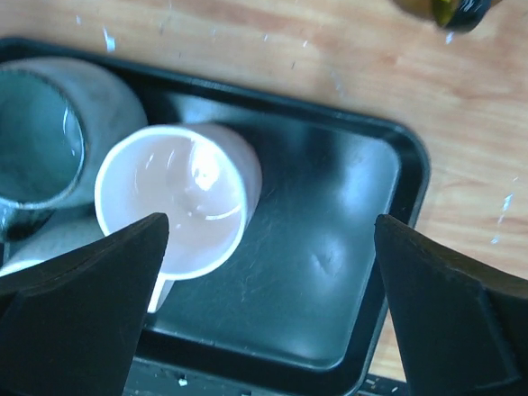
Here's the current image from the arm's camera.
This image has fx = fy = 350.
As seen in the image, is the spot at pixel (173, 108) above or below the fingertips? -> above
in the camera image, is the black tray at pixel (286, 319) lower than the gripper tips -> yes
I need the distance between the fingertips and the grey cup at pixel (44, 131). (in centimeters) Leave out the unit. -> 20.1
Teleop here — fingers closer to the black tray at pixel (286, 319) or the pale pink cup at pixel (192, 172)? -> pale pink cup
